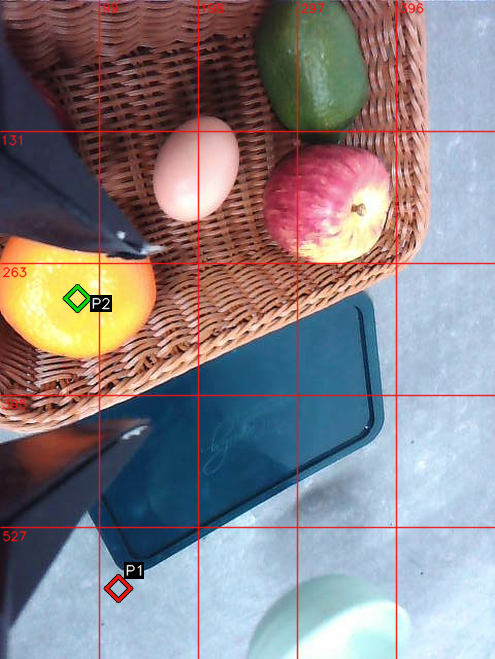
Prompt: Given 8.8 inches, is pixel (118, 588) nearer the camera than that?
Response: nope

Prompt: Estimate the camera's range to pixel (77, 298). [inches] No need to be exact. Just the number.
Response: 9

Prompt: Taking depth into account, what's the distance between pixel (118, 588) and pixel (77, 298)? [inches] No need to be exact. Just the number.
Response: 11

